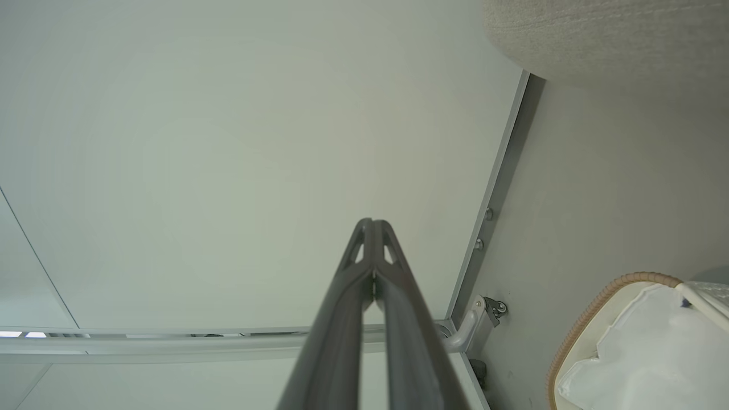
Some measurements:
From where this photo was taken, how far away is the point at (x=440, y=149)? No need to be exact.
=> 26 in
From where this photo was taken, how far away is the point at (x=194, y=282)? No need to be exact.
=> 30 in
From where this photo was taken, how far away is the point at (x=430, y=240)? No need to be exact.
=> 31 in
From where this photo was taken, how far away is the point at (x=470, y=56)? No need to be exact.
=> 23 in
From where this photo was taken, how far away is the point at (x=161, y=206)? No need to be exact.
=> 25 in
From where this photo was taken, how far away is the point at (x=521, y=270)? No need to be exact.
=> 28 in
